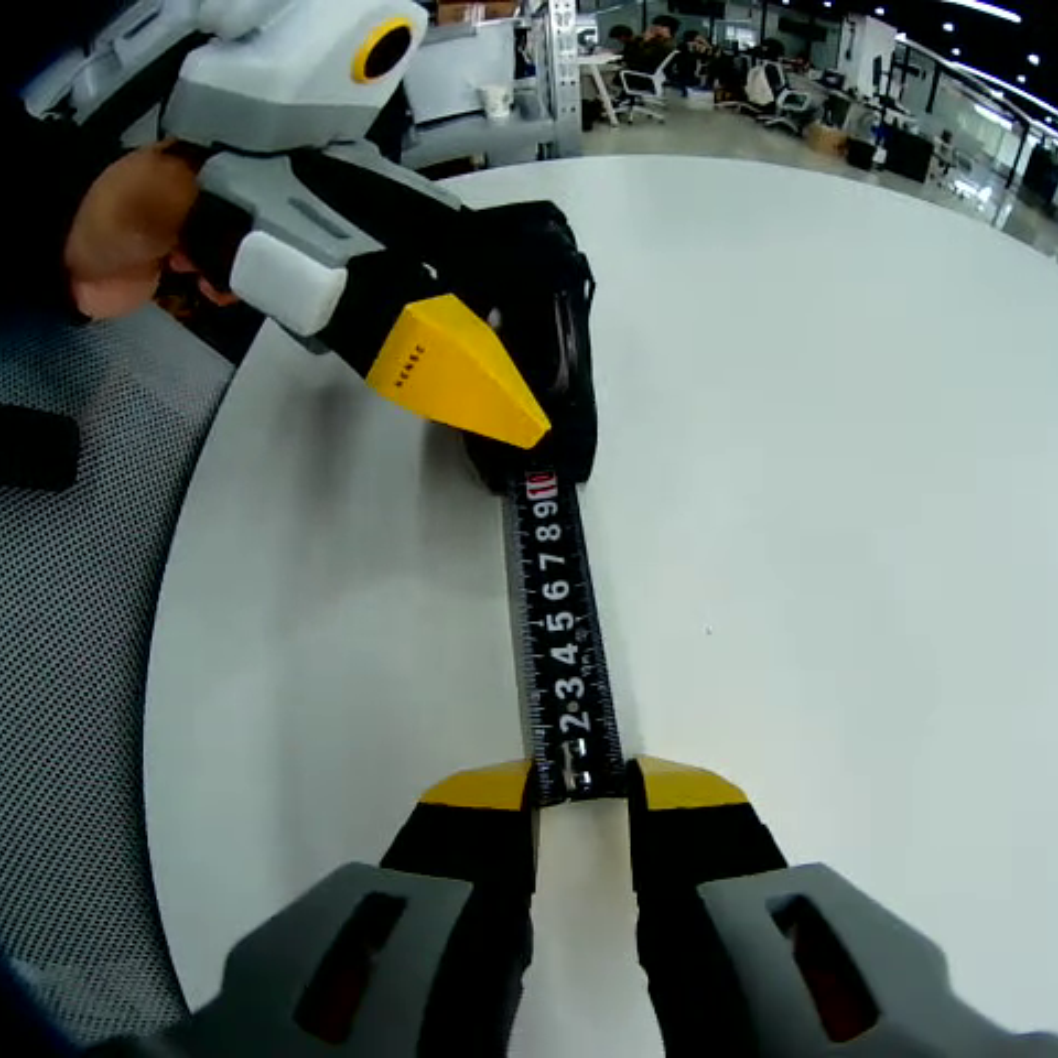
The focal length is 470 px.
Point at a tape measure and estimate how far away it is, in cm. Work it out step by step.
Position in the image: (565, 688)
Edges: (516, 644), (599, 630)
Apparent size = √((599 − 516)² + (644 − 630)²) = 84 px
Real size ≈ 2.4 cm
Depth = focal length × real size ÷ apparent size = 470 × 2.4 ÷ 84 = 13.4 cm
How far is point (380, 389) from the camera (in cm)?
10.9
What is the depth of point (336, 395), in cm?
20.7
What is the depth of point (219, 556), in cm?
16.7
